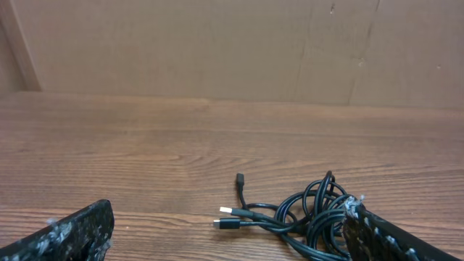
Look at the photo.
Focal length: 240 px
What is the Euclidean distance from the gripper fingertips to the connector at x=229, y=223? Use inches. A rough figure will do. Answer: 7
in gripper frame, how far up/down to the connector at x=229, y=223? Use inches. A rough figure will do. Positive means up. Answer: -5
